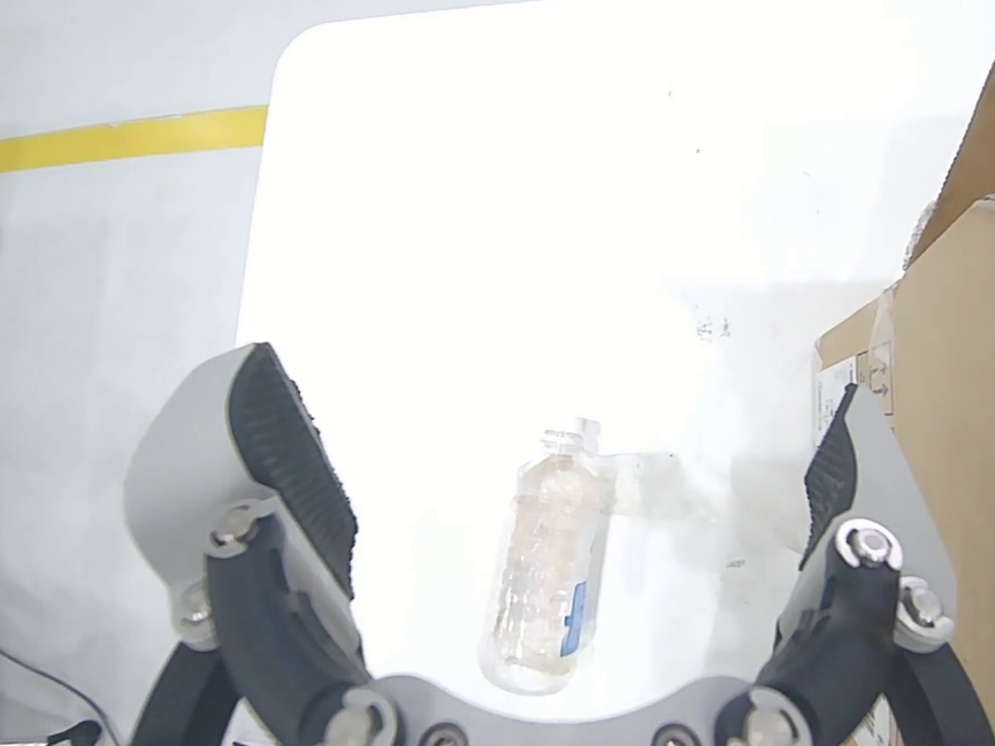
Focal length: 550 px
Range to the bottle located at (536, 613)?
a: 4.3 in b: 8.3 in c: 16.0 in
c: 16.0 in
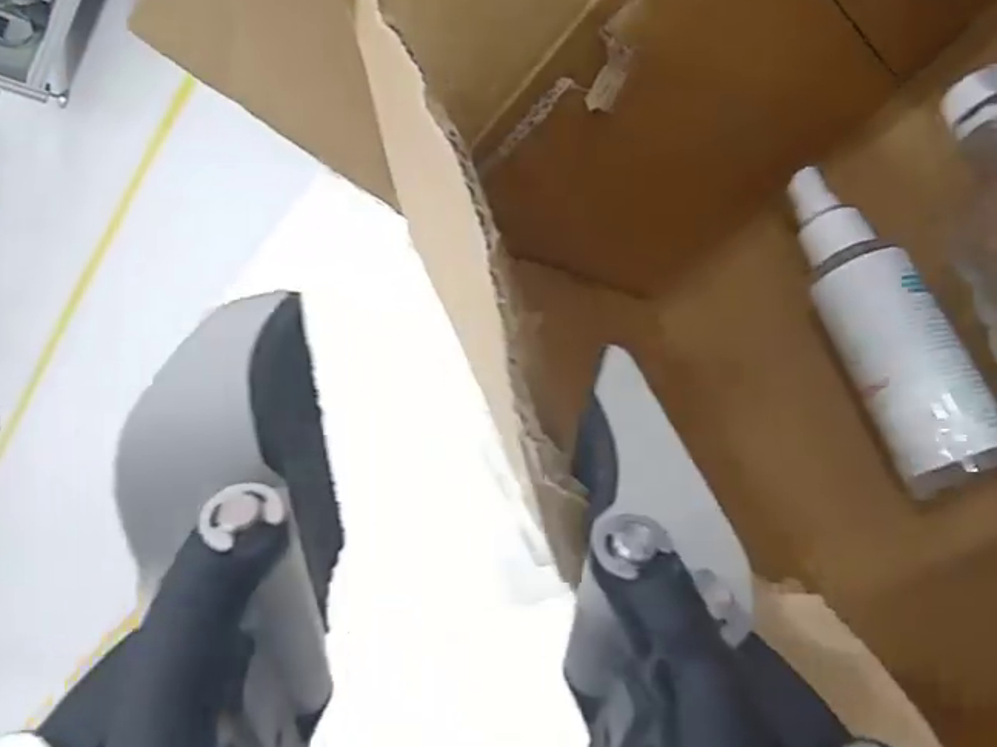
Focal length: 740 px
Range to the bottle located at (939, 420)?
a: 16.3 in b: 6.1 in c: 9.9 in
c: 9.9 in
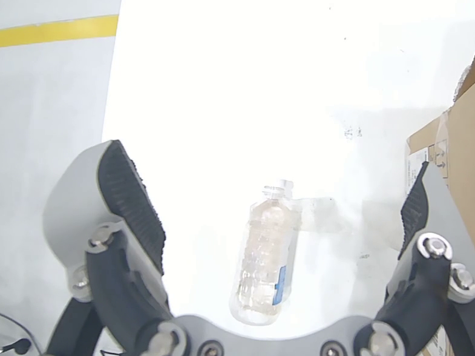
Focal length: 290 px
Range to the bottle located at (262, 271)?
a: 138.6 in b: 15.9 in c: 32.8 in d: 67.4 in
b: 15.9 in
